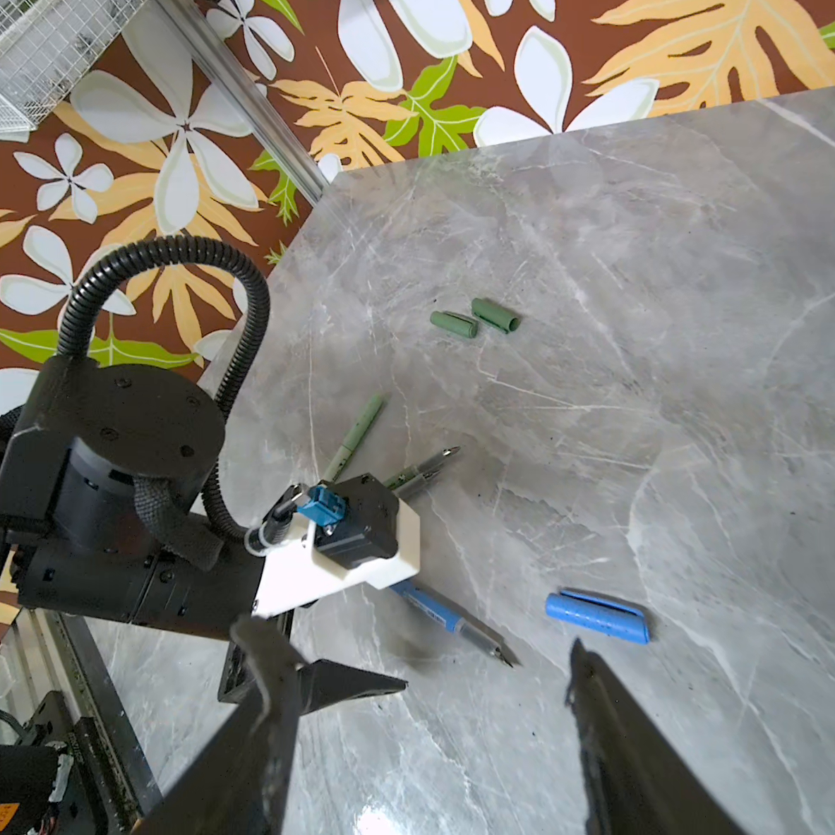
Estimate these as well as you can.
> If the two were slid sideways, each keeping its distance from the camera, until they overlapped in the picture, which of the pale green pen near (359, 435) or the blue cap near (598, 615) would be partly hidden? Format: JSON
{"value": "the pale green pen"}
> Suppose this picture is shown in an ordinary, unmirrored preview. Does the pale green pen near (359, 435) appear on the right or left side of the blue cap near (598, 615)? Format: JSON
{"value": "left"}
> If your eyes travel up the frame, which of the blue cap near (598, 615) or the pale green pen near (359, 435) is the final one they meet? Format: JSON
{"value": "the pale green pen"}
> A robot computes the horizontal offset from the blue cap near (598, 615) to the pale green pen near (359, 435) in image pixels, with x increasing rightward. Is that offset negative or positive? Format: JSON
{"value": "negative"}
